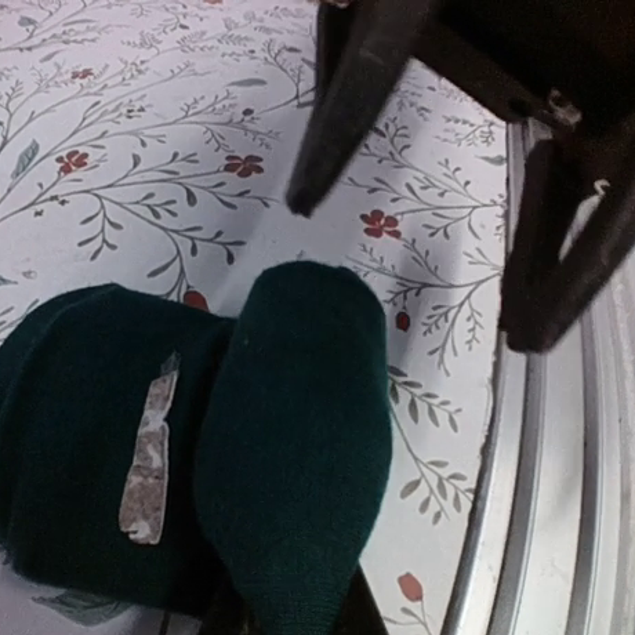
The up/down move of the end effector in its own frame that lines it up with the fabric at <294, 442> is 34 mm up.
